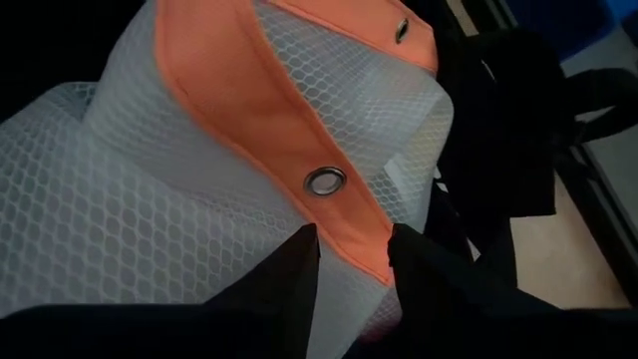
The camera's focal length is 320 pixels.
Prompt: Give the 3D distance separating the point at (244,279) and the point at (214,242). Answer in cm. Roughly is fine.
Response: 5cm.

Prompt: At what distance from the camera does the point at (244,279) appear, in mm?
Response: 66mm.

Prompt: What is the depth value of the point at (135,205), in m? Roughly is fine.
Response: 0.10m.

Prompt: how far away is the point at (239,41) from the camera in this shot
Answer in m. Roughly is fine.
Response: 0.11m.

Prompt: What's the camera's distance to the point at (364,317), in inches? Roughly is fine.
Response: 5in.

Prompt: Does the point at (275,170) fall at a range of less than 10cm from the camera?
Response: No.

